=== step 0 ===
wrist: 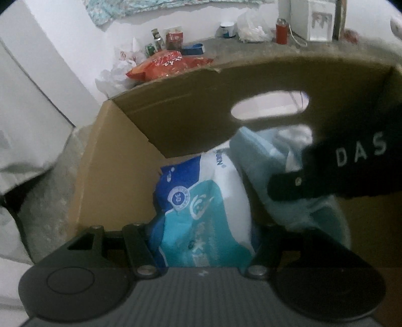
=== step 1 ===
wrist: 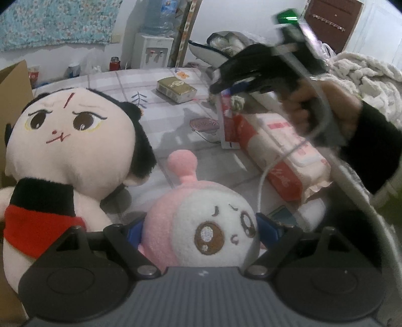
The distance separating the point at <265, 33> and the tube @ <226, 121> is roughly 236 centimeters.
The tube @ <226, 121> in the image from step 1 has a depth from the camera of 31 centimeters.
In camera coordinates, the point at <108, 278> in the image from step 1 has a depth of 5 centimeters.
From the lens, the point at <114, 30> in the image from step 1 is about 109 centimeters away.
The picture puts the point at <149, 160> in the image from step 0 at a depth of 21 centimeters.
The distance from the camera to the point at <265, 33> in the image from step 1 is 179 centimeters.
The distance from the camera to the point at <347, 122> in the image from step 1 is 16 centimeters.
